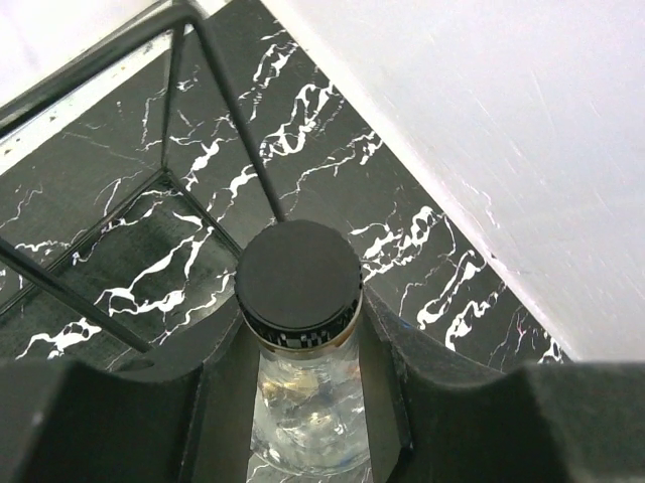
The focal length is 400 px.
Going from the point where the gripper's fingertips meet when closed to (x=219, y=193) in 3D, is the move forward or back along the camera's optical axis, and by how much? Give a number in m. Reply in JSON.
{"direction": "forward", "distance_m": 0.173}

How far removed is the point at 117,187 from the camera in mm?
293

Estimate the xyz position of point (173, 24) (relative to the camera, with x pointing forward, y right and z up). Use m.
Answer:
(0.109, -0.039, 0.061)

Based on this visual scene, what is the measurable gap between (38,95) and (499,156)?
334 millimetres

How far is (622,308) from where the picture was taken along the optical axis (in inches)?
14.77

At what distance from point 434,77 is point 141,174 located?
0.805 feet

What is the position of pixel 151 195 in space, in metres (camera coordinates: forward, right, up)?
(0.301, -0.125, 0.038)

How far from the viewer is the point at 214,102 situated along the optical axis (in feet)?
1.076

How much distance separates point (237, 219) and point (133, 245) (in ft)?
0.267

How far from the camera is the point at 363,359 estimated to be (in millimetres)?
117

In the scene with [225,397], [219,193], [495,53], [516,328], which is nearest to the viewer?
[225,397]

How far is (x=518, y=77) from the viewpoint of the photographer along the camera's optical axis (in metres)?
0.278

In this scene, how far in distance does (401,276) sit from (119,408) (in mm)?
359

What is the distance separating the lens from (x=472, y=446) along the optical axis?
47mm

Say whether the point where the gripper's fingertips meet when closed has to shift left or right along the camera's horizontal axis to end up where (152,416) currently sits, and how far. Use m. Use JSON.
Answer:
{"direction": "left", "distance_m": 0.019}

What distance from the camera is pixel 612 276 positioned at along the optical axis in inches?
13.94

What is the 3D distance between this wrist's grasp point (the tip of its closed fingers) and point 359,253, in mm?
224

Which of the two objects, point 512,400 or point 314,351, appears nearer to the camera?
point 512,400

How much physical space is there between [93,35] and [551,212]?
1.361ft

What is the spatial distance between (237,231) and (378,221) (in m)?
0.138

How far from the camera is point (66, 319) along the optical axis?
271 millimetres

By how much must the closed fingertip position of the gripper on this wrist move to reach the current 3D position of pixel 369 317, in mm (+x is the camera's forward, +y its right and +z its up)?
(-42, 17, -2)

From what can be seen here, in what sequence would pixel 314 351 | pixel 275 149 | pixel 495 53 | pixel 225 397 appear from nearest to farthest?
1. pixel 225 397
2. pixel 314 351
3. pixel 495 53
4. pixel 275 149

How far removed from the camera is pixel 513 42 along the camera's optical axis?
263mm

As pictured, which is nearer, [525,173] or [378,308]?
[378,308]

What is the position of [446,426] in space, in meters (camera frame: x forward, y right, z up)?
(0.052, 0.017, -0.024)

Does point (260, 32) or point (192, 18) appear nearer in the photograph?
point (192, 18)
